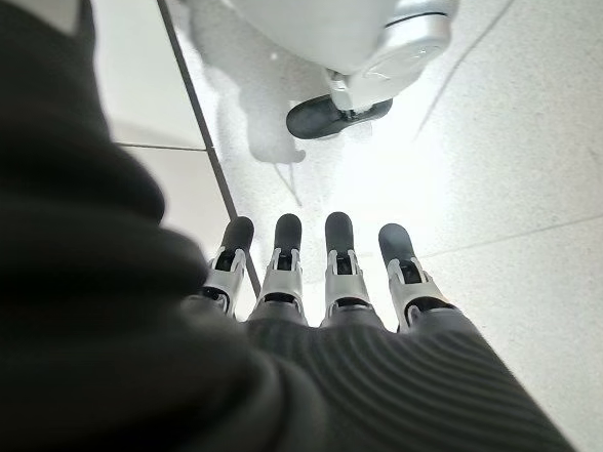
Please verify whether the lens is less than 1 m from the spot at pixel column 243, row 28.
Answer:
Yes
I'm trying to figure out if the spot at pixel column 144, row 67 or the spot at pixel column 583, row 338 is closer to the camera. Which? Answer in a sentence.
Answer:
It looks like the spot at pixel column 144, row 67 is nearer.
What's the distance to the spot at pixel column 259, row 43 from the camera position? I need it in m. No need to be exact. Tell me briefly.
Answer:
0.49 m from the camera.
please estimate depth for the floor at column 537, row 134
I need it in m. No need to be exact. Tell me briefly.
Answer:
Maybe 0.46 m.
Is the gap between the camera and the spot at pixel column 409, row 227 smaller than 0.2 m?
Answer:
No
depth of the spot at pixel column 278, row 141
I need it in m. No need to be exact. Answer in a sentence.
Answer:
The spot at pixel column 278, row 141 sits about 0.51 m away.
Can you tell how far the spot at pixel column 534, row 166 is from the camera? I need it in m. No need to be exact. Tell me briefly.
Answer:
Roughly 0.47 m.
